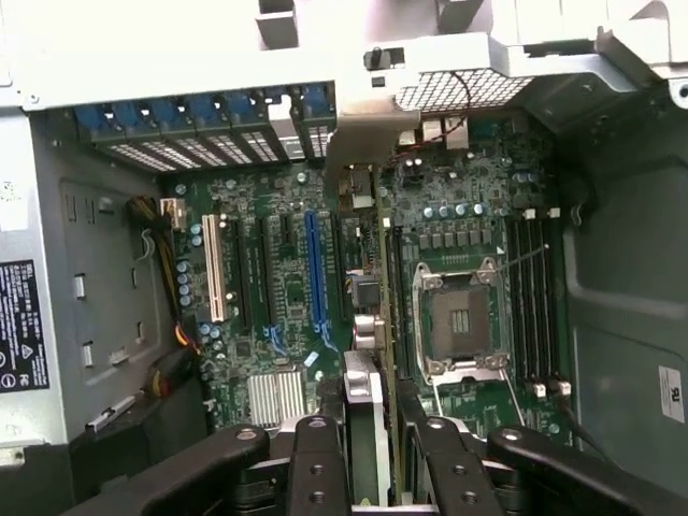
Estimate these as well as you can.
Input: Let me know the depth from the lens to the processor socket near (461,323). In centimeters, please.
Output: Approx. 35 cm.
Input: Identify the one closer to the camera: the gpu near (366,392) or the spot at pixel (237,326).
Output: The gpu near (366,392).
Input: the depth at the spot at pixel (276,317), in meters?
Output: Approx. 0.35 m.
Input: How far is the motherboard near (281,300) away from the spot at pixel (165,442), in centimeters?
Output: Approx. 13 cm.
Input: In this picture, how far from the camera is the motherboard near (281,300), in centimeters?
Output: Approx. 35 cm.
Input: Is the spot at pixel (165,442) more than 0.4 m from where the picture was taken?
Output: No.
